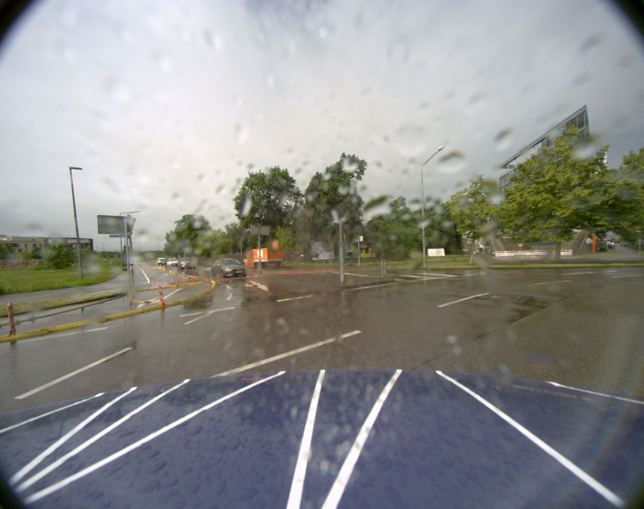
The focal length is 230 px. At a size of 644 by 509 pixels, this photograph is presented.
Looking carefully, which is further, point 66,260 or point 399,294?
point 66,260

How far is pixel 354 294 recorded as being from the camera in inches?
397

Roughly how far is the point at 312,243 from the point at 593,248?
217 ft

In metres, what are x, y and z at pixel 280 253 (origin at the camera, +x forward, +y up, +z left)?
(27.37, 0.40, 5.21)

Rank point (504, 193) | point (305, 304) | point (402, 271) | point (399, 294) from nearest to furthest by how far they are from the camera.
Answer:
point (305, 304) < point (399, 294) < point (402, 271) < point (504, 193)

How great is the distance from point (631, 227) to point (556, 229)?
463 cm

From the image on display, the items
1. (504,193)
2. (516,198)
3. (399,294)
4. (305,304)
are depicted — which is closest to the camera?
(305,304)

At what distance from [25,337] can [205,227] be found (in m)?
61.5

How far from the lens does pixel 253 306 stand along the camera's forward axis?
792cm

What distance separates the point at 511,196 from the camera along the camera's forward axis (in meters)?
24.0

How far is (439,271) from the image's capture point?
64.4 feet

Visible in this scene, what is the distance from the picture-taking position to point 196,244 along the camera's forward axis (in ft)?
195

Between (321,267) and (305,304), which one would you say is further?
(321,267)

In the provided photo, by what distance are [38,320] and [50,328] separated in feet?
4.91

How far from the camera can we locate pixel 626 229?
19.1m

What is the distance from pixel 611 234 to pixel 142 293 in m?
38.1

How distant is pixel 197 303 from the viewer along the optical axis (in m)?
8.71

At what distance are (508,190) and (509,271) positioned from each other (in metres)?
13.5

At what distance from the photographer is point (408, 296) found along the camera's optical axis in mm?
8425

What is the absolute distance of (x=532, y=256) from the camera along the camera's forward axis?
37.1 meters

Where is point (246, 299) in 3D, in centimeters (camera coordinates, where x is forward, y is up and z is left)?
(911, -172, 311)

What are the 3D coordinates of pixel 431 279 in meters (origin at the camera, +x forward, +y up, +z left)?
(13.38, -1.36, -6.43)

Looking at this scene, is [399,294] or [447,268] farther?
[447,268]
